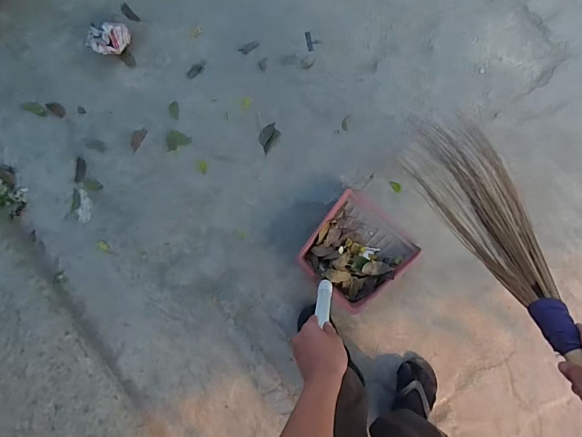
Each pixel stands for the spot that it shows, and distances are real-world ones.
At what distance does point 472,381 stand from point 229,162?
0.93 metres

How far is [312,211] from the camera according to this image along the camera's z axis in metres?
1.09

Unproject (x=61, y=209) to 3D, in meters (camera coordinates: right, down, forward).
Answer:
(-0.743, -0.028, 1.208)

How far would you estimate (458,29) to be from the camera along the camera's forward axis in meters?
1.03

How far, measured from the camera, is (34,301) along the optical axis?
115.2cm

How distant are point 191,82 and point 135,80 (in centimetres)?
18.9

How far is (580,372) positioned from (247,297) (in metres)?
0.81

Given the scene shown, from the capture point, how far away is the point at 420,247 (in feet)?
3.40

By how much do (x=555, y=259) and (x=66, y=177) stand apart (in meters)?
1.51

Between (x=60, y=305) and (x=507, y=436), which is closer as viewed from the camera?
(x=507, y=436)

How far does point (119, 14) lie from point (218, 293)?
913 millimetres

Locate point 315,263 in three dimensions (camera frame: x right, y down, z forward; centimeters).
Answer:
(6.8, 12.4, 102.7)

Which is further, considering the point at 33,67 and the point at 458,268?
the point at 33,67

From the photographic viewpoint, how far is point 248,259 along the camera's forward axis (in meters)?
1.11

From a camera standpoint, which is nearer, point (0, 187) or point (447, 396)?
point (447, 396)

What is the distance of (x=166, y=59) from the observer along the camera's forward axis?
1.15m

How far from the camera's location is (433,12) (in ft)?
3.40

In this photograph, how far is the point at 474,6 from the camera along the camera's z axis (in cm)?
102.1

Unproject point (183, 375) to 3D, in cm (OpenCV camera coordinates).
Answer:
(-33.2, 48.1, 114.4)

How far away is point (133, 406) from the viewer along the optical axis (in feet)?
3.76

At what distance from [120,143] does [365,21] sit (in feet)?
2.69
